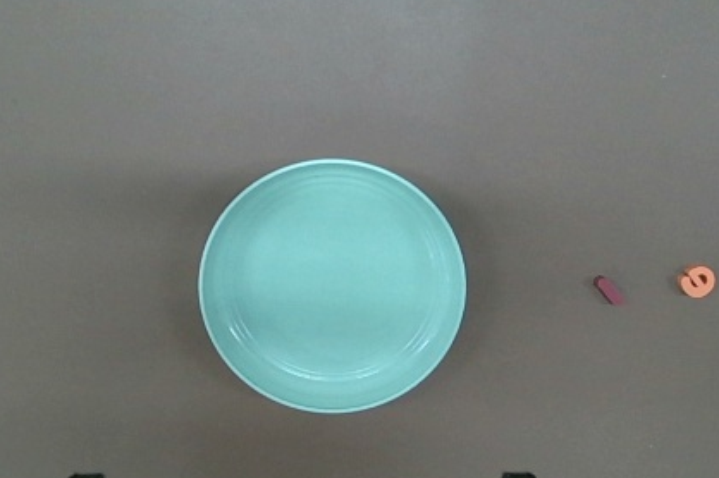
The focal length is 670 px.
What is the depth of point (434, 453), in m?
0.556
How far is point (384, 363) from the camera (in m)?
0.527
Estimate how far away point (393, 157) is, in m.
0.498
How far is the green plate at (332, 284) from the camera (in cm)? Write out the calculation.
Actual size ~ 19.6 cm
Opposite edges: (200, 286), (465, 286)
Size in the image = 465 - 200 = 265 px
Distance from the camera = focal length * actual size / size in the image = 670 * 19.6 / 265 = 49.6 cm
